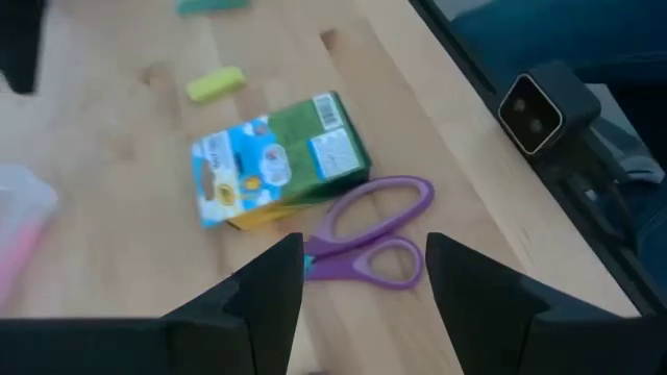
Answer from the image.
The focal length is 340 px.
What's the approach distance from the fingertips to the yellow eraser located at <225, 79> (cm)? 22.1 cm
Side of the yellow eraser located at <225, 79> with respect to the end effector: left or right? Left
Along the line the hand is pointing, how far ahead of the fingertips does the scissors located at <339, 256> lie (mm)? 96 mm
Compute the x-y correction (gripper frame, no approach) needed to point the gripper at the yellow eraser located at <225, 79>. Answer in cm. 11.0 cm to the left and 4.6 cm up
